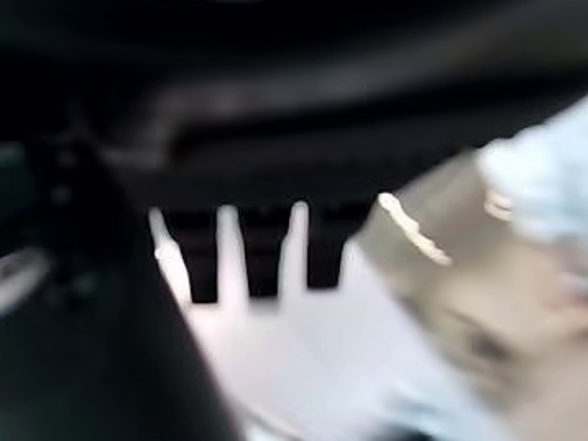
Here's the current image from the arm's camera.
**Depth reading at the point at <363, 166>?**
0.067 meters.

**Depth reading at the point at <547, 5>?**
0.058 meters.

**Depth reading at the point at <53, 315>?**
0.055 meters.

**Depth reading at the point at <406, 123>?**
0.063 meters.

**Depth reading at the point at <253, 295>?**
0.132 meters.

